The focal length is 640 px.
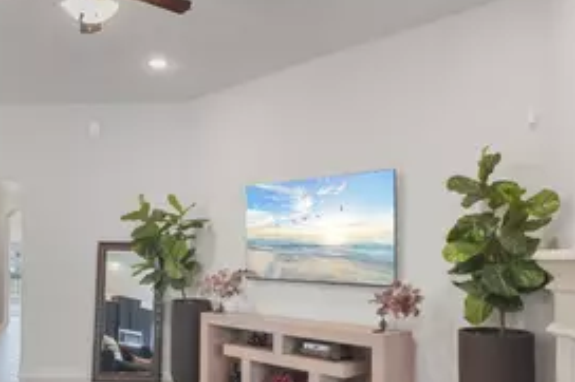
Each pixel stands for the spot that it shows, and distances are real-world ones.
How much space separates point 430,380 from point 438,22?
2.37 metres

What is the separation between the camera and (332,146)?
513 centimetres

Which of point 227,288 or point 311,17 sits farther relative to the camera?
point 227,288

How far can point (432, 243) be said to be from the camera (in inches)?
174

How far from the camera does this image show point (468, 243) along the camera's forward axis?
3658mm

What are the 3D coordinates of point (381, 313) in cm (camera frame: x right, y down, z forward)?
(61, 82, 427)

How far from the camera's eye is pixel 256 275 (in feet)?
17.8

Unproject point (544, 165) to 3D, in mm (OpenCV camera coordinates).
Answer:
(1432, -124, 3916)

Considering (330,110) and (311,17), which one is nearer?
(311,17)

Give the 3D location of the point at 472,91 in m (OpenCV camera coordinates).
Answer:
(1.13, -0.60, 4.32)

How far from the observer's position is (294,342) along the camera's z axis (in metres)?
4.81

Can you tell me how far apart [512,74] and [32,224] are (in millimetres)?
4605

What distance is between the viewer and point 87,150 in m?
6.41

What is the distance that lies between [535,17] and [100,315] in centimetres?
443

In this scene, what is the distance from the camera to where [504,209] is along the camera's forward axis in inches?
156

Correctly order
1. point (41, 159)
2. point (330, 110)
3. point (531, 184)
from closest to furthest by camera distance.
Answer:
point (531, 184)
point (330, 110)
point (41, 159)

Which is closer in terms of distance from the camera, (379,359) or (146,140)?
(379,359)

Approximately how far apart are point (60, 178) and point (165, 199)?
114 centimetres

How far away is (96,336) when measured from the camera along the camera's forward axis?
6.05 metres

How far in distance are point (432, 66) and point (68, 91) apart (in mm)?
3340

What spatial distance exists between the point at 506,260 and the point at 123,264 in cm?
385

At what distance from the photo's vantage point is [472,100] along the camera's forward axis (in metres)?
4.31

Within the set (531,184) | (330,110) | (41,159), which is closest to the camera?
(531,184)
